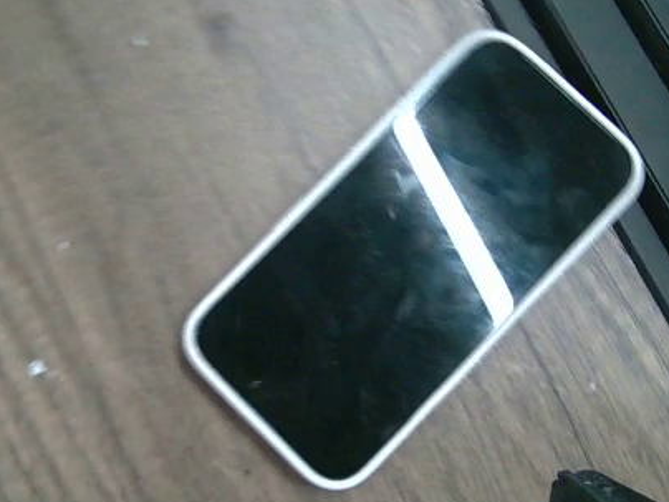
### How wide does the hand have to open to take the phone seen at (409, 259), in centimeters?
~7.5 cm

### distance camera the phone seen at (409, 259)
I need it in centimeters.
~20.9 cm

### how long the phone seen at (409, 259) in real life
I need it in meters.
~0.151 m

